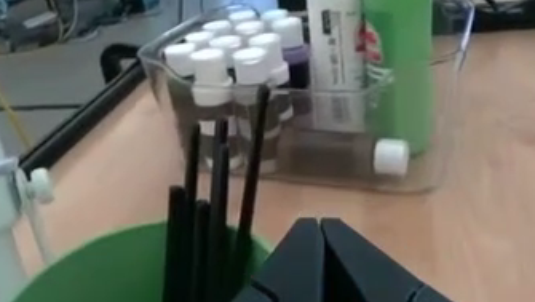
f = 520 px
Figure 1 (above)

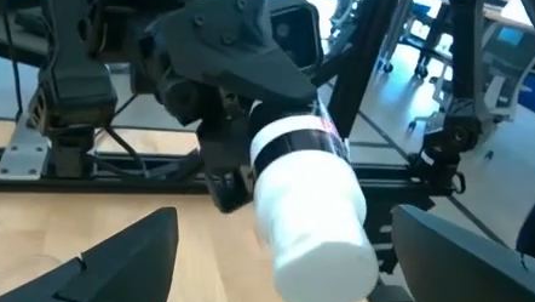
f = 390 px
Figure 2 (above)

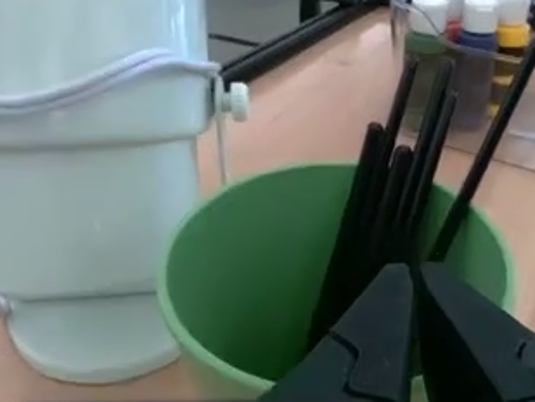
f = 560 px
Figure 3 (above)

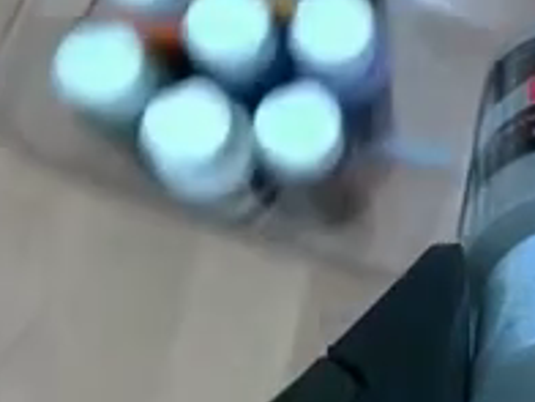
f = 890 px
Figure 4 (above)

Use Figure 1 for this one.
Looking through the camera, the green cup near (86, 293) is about 175 millimeters away.
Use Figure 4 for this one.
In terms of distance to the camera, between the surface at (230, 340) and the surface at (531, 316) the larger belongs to the surface at (230, 340).
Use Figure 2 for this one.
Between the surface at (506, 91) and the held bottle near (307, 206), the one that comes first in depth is the held bottle near (307, 206).
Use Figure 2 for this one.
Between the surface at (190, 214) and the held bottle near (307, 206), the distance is 436 millimeters.
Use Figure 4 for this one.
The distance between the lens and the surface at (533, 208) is 104 millimeters.
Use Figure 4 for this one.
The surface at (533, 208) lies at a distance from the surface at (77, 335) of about 305 millimeters.
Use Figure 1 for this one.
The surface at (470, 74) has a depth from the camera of 566 millimeters.
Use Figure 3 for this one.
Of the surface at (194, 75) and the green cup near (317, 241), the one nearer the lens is the green cup near (317, 241).
